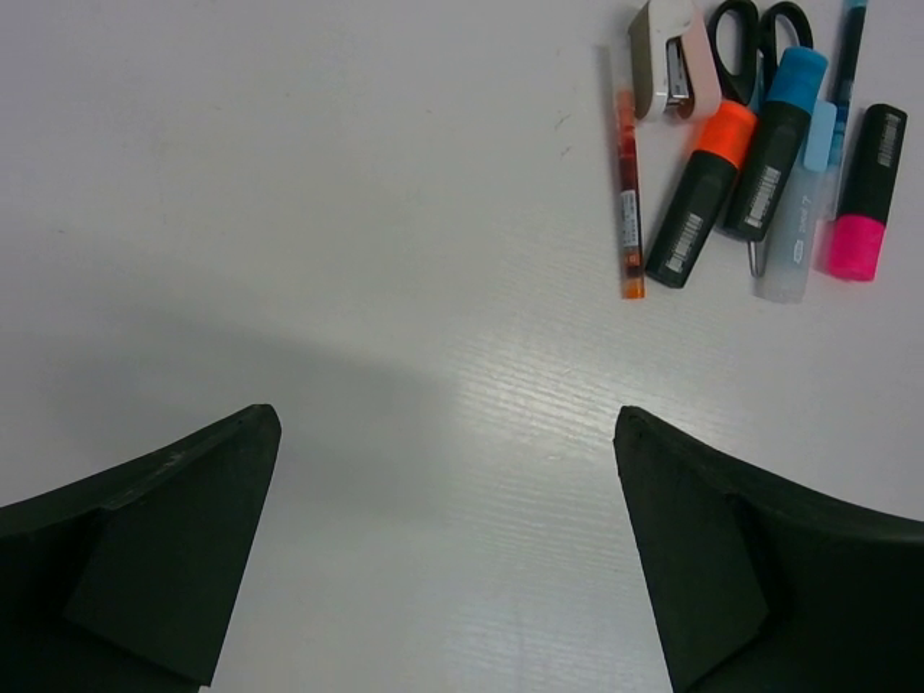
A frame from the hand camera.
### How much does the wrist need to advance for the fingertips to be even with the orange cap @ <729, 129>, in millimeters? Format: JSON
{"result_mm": 204}

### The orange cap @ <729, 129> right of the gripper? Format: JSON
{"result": true}

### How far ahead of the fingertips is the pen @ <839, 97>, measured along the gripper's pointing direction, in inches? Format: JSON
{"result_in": 9.4}

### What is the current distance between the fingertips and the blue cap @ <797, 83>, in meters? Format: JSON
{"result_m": 0.289}

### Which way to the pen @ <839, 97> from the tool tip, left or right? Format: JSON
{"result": "right"}

